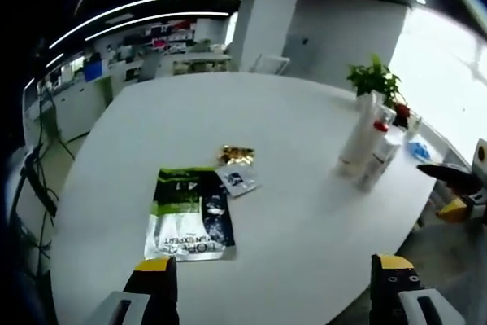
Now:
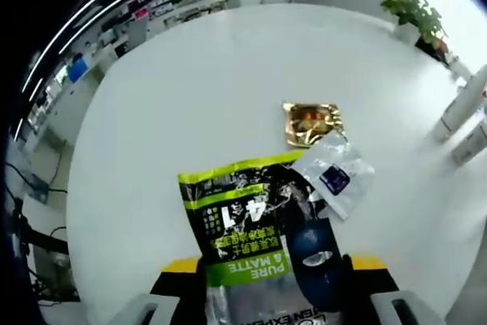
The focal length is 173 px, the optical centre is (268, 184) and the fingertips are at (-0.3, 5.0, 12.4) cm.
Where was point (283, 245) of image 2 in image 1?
[199, 200]
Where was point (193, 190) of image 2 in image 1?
[166, 175]
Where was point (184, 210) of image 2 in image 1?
[156, 182]
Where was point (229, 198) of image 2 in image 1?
[181, 180]
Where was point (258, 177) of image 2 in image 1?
[198, 174]
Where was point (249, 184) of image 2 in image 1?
[192, 176]
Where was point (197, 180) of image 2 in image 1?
[169, 171]
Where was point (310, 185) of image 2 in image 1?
[220, 180]
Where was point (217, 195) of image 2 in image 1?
[176, 178]
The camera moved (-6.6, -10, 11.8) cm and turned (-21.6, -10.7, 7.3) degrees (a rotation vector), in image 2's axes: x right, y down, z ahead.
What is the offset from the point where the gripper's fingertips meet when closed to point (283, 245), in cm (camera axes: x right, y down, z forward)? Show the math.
Match in image 1: (199, 200)
Lens distortion: small
Without the rotation = (199, 200) rotated by (21.6, 10.7, -7.3) degrees = (231, 141)
Disparity in y = 141 − 245 = -104 px
Pixels from centre = 141 − 184 = -43 px
Depth = (focal length × move down − pixels from centre × move ahead) ÷ disparity = (173 × (-10) − (-43) × 11.8) ÷ (-104) = (-1730 − (-507.4)) ÷ (-104) = -1222.6 ÷ (-104) = 11.8 cm
Right of the camera ≈ 1.1 cm
Down from the camera ≈ 4.3 cm
From the fingertips = (right, down, depth) − fingertips = (1.1, 4.3, 11.8) − (-0.3, 5.0, 12.4) = (1.4, -0.7, -0.6) cm
Between the fingers? yes
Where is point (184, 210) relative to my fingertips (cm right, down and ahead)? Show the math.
Match in image 1: (156, 182)
Lens distortion: noticeable, but triangulation still works here
Without the rotation = (156, 182) rotated by (21.6, 10.7, -7.3) degrees = (189, 129)
Disparity in y = 129 − 210 = -81 px
Pixels from centre = 129 − 184 = -55 px
Depth = (focal length × move down − pixels from centre × move ahead) ÷ disparity = (173 × (-10) − (-55) × 11.8) ÷ (-81) = (-1730 − (-649)) ÷ (-81) = -1081 ÷ (-81) = 13.3 cm
Right of the camera ≈ -7.1 cm
Down from the camera ≈ 2.2 cm
From the fingertips = (right, down, depth) − fingertips = (-7.1, 2.2, 13.3) − (-0.3, 5.0, 12.4) = (-6.8, -2.8, 0.9) cm
Between the fingers? no
